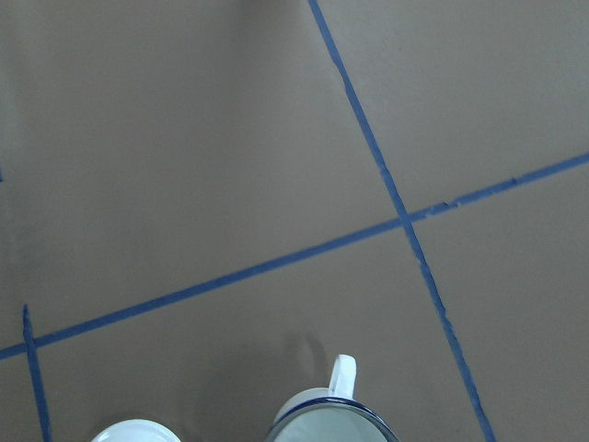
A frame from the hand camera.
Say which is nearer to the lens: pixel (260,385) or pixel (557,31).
Pixel (260,385)

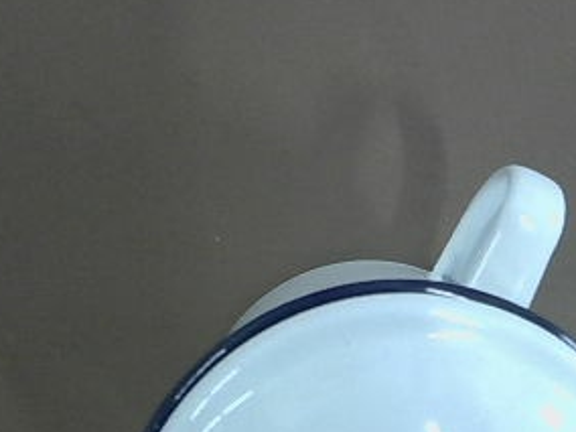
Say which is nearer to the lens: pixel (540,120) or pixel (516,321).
Pixel (516,321)

